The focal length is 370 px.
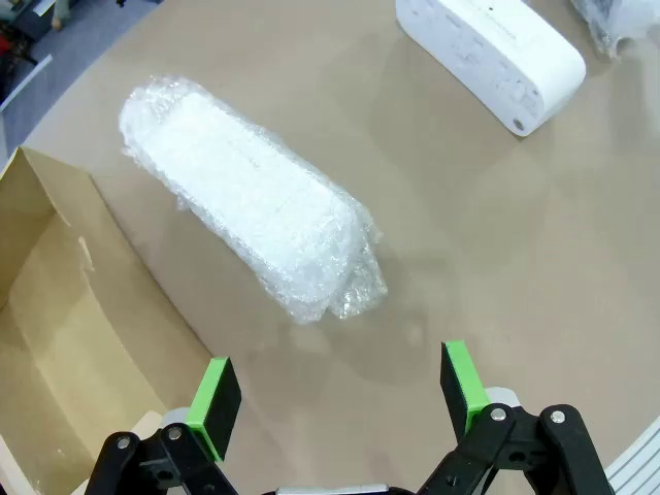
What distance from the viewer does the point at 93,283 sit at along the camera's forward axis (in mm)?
191

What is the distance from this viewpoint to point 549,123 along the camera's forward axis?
0.777 feet

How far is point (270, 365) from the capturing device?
0.25 m

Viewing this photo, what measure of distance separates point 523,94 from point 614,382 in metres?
0.21

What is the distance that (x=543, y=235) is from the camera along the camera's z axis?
0.23 meters

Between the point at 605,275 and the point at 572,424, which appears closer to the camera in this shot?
the point at 572,424

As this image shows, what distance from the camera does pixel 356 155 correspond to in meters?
0.26

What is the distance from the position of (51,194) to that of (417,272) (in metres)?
0.26

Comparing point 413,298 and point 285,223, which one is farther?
point 413,298

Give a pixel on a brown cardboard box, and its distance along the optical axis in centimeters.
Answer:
[52,330], 28.3 centimeters

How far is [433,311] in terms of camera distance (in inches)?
9.37

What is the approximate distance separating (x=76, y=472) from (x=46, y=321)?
5.81 inches

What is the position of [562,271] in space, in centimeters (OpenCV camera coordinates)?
(15.9, 1.3, 22.6)

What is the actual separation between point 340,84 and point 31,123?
2197 millimetres

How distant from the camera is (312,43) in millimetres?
272

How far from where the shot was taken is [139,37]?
1.006 ft

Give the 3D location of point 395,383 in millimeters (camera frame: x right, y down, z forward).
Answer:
(41, 86, 237)

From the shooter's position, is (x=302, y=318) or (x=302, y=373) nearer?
(x=302, y=318)
